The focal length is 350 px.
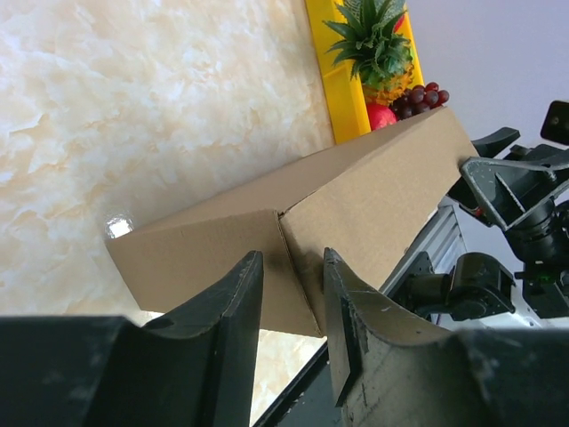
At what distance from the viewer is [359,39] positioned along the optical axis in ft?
1.396

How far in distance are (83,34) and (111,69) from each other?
32 millimetres

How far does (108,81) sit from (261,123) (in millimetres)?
168

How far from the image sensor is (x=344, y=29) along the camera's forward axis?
16.17 inches

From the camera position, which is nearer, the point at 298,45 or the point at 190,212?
the point at 190,212

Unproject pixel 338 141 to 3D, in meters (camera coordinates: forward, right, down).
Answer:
(0.496, 0.070, -0.103)

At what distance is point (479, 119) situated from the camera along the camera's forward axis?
69.0 cm

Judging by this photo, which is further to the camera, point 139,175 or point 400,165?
point 139,175

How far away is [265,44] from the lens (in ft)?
1.419

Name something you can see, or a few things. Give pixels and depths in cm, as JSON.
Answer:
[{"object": "box", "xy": [356, 205], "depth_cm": 18.1}]

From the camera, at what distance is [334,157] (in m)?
0.269

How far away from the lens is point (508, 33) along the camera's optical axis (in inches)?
24.23

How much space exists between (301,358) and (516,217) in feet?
0.859

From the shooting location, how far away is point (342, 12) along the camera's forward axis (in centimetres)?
40.1

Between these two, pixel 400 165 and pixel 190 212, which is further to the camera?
pixel 190 212

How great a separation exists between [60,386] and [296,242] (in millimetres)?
116

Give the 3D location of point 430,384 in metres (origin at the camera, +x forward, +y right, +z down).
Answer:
(0.037, 0.015, 0.018)

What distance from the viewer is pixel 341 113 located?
0.483 meters
